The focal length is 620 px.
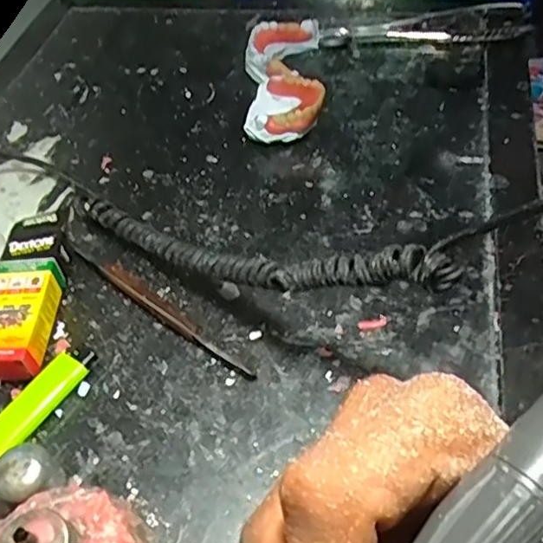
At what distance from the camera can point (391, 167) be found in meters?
0.46

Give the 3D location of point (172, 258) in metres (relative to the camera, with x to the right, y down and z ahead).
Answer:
(-0.062, -0.008, 0.393)

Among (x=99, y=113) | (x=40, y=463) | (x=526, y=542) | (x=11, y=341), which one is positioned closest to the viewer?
(x=526, y=542)

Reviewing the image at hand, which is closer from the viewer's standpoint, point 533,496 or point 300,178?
point 533,496

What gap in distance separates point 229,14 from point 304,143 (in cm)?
21.5

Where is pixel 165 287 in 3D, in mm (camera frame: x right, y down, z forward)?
(-69, 11, 406)

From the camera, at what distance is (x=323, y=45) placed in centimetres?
56.3

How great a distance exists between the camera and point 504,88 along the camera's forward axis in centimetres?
51.5

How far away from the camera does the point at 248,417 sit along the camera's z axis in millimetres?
344

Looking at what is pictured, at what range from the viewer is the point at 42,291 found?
38.0cm

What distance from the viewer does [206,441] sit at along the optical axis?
0.34 m

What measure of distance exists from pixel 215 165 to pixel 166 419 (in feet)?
0.69

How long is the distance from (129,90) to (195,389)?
0.31 meters

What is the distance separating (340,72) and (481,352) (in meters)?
0.29

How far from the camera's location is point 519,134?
47.1 centimetres

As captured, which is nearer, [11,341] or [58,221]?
[11,341]

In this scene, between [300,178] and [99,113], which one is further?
[99,113]

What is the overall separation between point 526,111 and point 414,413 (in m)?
0.41

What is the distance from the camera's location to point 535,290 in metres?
0.39

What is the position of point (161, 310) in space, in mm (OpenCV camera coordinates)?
(-68, 24, 384)

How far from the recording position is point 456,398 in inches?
6.17

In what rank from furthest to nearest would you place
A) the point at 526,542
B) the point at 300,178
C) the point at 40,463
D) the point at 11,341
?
the point at 300,178 → the point at 11,341 → the point at 40,463 → the point at 526,542

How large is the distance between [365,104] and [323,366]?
0.25 m
